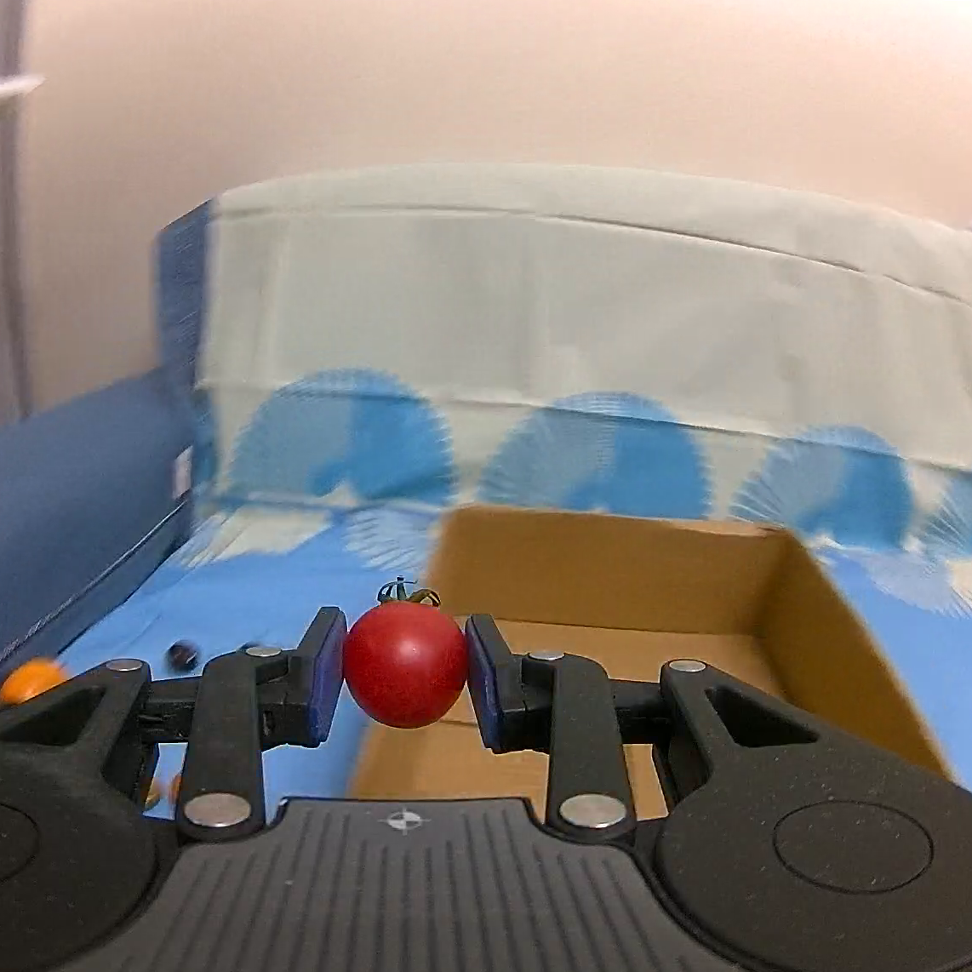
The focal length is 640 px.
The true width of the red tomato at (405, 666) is 3 cm.
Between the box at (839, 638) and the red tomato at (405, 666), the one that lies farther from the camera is the box.
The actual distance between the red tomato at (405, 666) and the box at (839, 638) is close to 36 cm.
